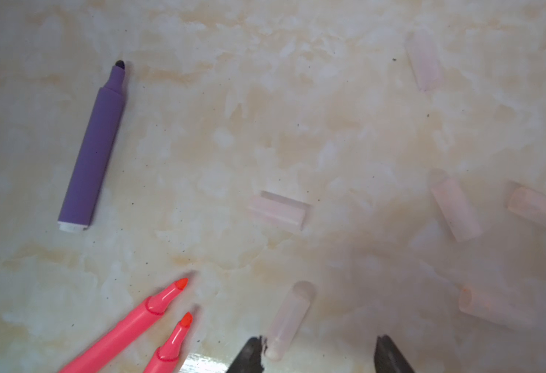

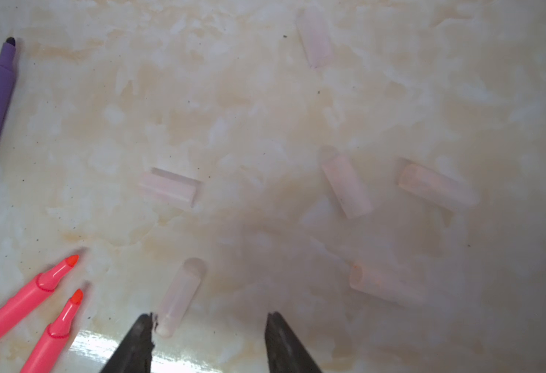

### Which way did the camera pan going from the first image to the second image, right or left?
right

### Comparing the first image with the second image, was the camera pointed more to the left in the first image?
yes

